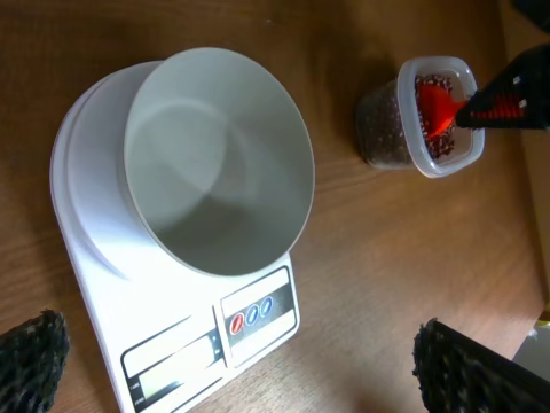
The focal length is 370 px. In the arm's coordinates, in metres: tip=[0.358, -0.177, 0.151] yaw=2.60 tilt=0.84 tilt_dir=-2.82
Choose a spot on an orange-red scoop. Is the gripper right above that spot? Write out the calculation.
Orange-red scoop: pixel (439, 108)
Where the gripper would land: (98, 296)
Error right in the picture: about 0.331 m
Error up in the picture: about 0.185 m
Picture right, in the arm's axes = (cos(yaw), sin(yaw)) = (cos(2.60), sin(2.60)) = (-0.857, 0.516)
Picture up, in the arm's axes = (-sin(yaw), cos(yaw)) = (-0.516, -0.857)
Move = error right * picture right + error up * picture up = 0.331 * (-0.857, 0.516) + 0.185 * (-0.516, -0.857) = (-0.379, 0.012) m
Target = tip + move = (0.358, -0.177) + (-0.379, 0.012) = (-0.021, -0.165) m
Distance to move = sqrt((-0.379)^2 + 0.012^2) = 0.379 m
Lined up (within 0.02 m)? 0.379 >= 0.02, so no
